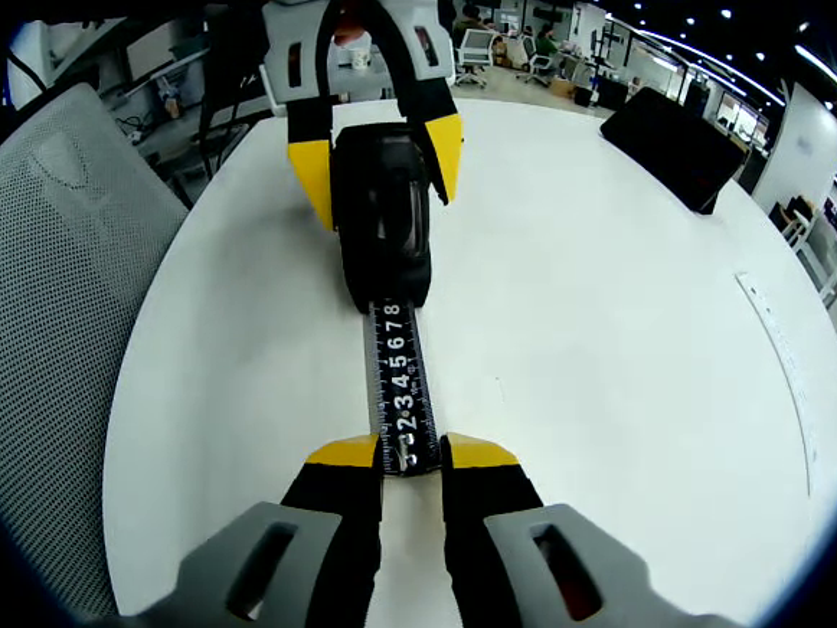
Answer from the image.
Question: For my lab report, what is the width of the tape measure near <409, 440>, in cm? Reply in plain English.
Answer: The width across the tape measure near <409, 440> works out to 2.3 centimeters.

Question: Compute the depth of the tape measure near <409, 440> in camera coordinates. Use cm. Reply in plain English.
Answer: Measured from the camera, the tape measure near <409, 440> is 11.5 centimeters away.

